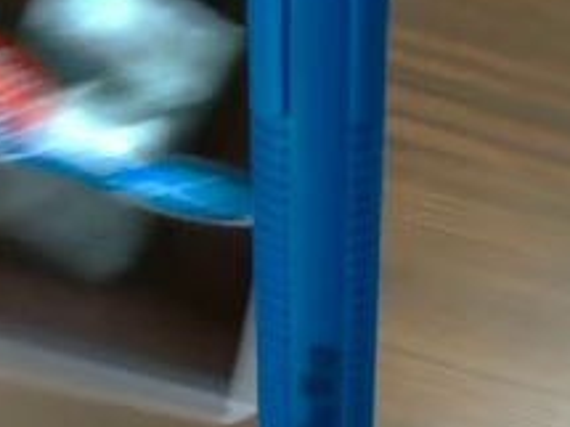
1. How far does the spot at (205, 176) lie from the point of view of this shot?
24.9 cm
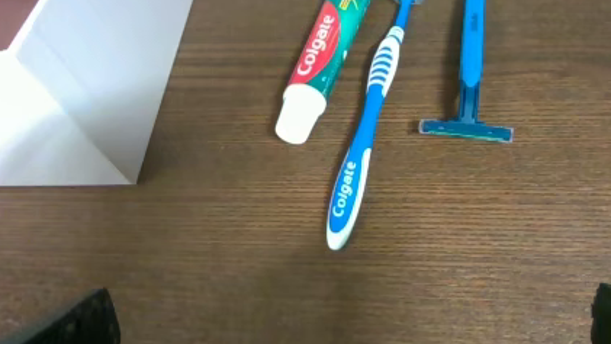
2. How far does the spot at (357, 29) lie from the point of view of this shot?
26.0 cm
